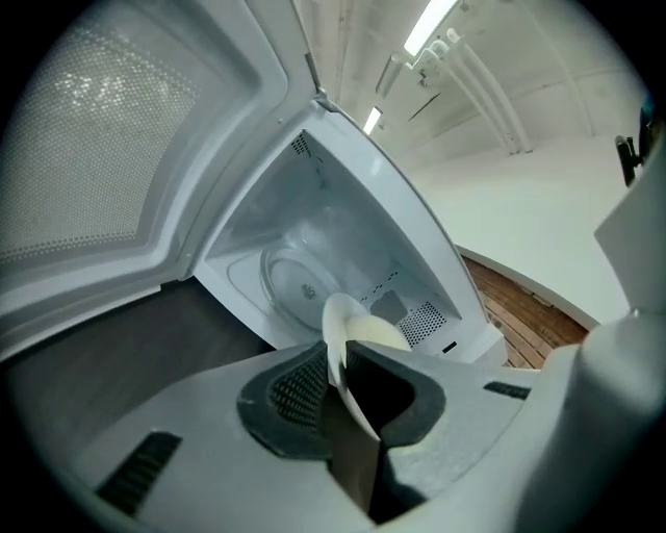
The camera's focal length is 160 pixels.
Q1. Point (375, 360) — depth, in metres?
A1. Approx. 0.075 m.

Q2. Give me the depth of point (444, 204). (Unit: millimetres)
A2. Approx. 1401 mm.

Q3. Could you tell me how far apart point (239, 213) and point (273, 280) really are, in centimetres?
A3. Approx. 12.3 cm.

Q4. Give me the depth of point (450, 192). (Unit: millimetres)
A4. Approx. 1463 mm.

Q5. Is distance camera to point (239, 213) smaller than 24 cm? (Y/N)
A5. Y.

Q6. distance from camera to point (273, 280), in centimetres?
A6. Approx. 24.5 cm.

